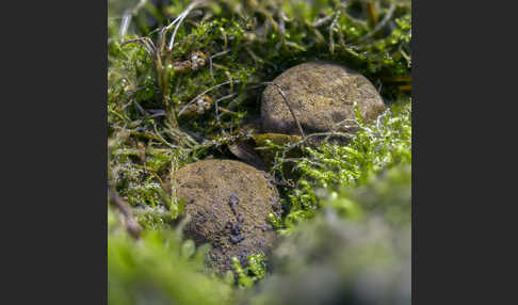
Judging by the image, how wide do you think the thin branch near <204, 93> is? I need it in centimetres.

About 0.1cm.

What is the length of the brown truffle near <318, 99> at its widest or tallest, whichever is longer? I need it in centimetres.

It's 3.8cm long.

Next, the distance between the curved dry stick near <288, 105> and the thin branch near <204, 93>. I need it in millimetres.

32mm or so.

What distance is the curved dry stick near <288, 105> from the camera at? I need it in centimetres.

Maybe 23.3cm.

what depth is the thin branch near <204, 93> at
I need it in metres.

Roughly 0.247m from the viewpoint.

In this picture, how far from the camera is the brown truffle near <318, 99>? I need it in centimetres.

The camera is 23.4cm from the brown truffle near <318, 99>.

